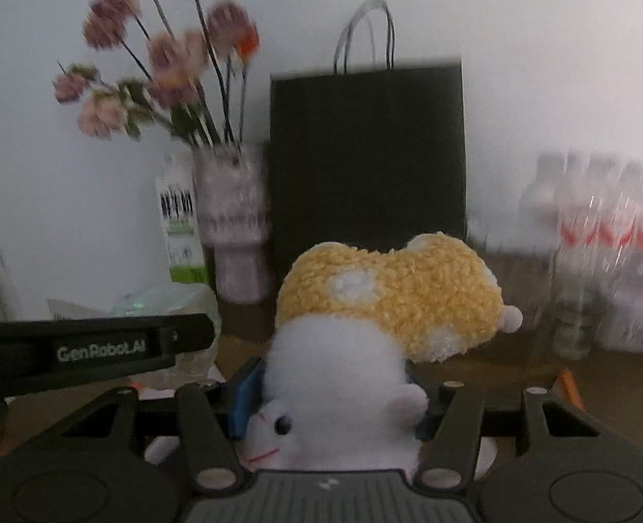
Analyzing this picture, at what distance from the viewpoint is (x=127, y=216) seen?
783mm

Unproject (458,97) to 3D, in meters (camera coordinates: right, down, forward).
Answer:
(0.149, -0.180, 0.374)

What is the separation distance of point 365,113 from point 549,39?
0.967ft

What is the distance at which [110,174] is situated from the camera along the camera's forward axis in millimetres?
763

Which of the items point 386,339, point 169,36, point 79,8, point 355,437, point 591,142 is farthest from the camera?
point 79,8

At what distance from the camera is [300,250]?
51.6 centimetres

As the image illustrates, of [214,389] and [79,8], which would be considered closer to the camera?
[214,389]

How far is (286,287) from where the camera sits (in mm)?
152

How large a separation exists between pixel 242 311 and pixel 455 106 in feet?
1.324

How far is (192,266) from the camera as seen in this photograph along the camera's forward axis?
62.3 centimetres

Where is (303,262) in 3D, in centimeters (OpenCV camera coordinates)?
(-0.7, 0.0, 15.4)

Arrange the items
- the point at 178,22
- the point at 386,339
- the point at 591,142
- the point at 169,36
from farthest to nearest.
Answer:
the point at 178,22, the point at 591,142, the point at 169,36, the point at 386,339

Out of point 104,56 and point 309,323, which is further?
point 104,56

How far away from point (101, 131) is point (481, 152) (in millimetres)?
535

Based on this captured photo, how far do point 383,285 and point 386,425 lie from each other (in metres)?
0.057

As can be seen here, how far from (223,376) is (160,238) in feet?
1.622

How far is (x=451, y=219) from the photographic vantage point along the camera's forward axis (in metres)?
0.422

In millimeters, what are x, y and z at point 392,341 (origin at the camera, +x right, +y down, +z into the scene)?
(24, 27, 126)

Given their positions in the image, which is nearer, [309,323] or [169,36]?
[309,323]

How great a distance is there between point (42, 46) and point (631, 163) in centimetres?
134.6

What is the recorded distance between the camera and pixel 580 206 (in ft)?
1.392

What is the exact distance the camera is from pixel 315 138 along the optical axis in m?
0.465

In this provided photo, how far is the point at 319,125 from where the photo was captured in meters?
0.459
